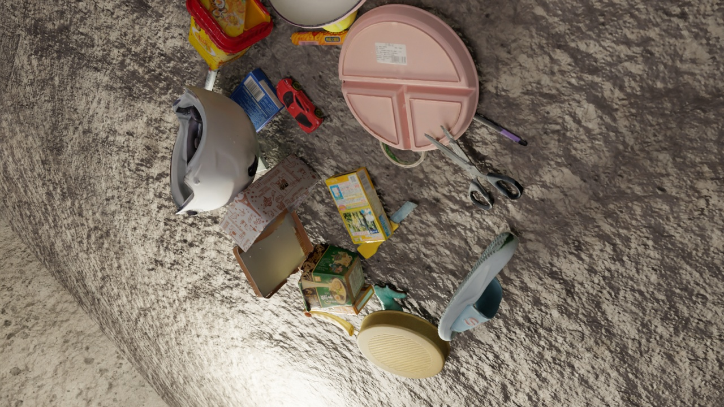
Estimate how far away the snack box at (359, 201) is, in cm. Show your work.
Edge pixels: (344, 173), (375, 242)
Real span parallel to the image plane ≈ 14.0 cm
Span in pixels = sqrt((375 - 344)^2 + (242 - 173)^2) = 76 px
Focal length ≈ 520 px
Depth = focal length * real span / span in pixels = 520 * 14.0 / 76 = 95.8 cm
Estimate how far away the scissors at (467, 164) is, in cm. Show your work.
Edge pixels: (424, 133), (514, 199)
Real span parallel to the image plane ≈ 16.8 cm
Span in pixels = sqrt((514 - 424)^2 + (199 - 133)^2) = 112 px
Depth = focal length * real span / span in pixels = 520 * 16.8 / 112 = 78.0 cm
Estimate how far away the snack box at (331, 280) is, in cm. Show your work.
Edge pixels: (298, 282), (364, 282)
Real span parallel to the image plane ≈ 14.0 cm
Span in pixels = 364 - 298 = 66 px
Depth = focal length * real span / span in pixels = 520 * 14.0 / 66 = 110.3 cm
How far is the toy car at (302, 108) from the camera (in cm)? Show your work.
Edge pixels: (280, 80), (318, 127)
Real span parallel to the image plane ≈ 10.9 cm
Span in pixels = sqrt((318 - 280)^2 + (127 - 80)^2) = 60 px
Depth = focal length * real span / span in pixels = 520 * 10.9 / 60 = 94.5 cm
